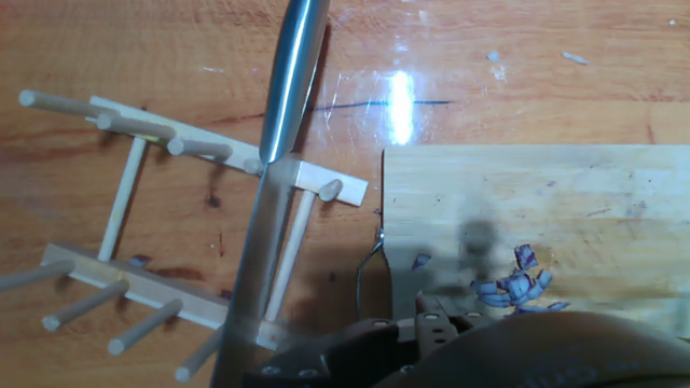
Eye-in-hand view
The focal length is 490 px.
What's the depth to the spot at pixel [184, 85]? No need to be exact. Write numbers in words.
thirty-seven centimetres
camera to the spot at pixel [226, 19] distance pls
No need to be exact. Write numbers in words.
thirty-seven centimetres
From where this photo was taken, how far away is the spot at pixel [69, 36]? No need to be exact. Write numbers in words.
thirty-seven centimetres
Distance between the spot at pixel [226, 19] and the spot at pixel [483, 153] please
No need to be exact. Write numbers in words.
twenty-two centimetres
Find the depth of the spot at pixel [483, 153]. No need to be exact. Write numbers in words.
thirty-six centimetres
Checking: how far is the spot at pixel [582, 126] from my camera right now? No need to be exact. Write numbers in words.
thirty-seven centimetres
